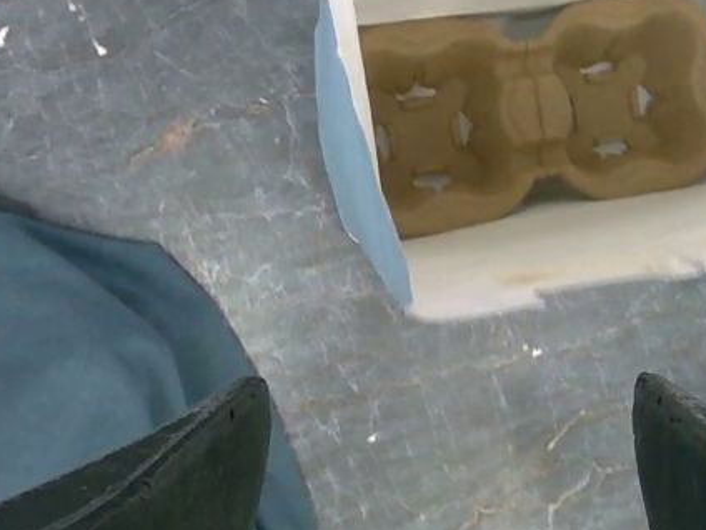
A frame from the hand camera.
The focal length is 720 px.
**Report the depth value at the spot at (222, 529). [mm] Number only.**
120

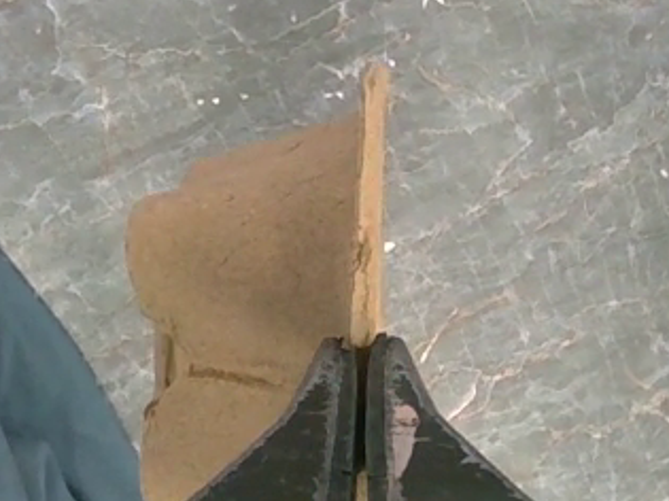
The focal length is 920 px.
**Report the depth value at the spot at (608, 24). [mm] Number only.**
487

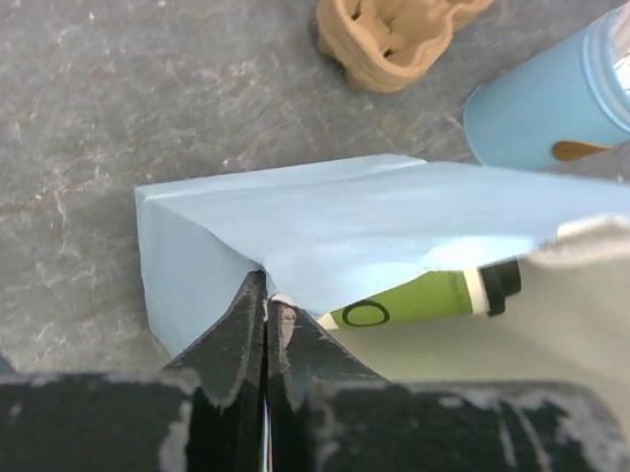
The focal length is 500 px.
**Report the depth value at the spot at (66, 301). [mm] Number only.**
335

